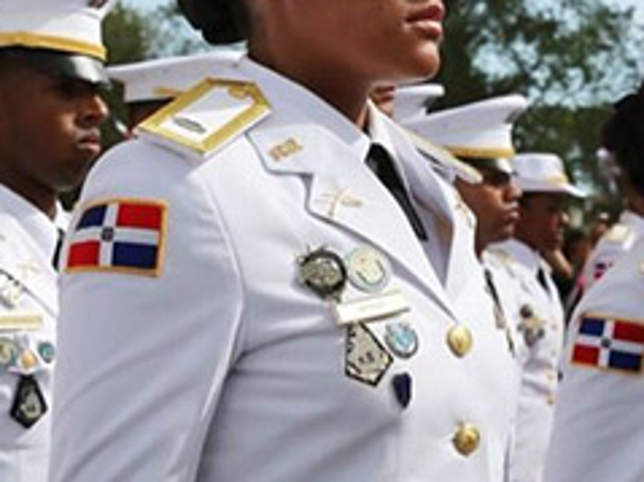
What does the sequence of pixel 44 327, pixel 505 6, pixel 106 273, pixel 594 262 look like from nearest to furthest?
1. pixel 106 273
2. pixel 44 327
3. pixel 594 262
4. pixel 505 6

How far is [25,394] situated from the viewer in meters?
4.07

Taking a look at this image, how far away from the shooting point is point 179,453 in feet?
7.45

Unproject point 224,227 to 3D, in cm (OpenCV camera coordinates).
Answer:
(-11, -1, 232)

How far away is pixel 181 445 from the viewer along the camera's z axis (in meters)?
2.27

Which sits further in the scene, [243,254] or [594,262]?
[594,262]

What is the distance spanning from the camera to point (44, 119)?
4.28 m

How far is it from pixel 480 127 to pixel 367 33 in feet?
21.0

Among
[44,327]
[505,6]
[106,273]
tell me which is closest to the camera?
[106,273]

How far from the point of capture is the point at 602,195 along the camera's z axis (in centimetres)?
3547

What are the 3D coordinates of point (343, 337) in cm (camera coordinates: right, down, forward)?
(2, 11, 234)

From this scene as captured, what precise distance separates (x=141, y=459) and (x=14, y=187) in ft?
6.92

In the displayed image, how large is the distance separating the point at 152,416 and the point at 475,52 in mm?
44184

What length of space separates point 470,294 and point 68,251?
19.5 inches

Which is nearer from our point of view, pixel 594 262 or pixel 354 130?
pixel 354 130

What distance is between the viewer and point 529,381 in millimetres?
9038

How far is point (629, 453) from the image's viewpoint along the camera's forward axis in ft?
11.6

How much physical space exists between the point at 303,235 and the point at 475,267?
309 millimetres

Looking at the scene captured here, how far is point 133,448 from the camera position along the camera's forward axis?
2.27 metres

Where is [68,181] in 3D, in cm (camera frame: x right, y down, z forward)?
(-52, -12, 431)

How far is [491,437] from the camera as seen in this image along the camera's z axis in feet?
8.16

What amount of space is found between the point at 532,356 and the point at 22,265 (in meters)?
5.20

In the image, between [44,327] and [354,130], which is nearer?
[354,130]
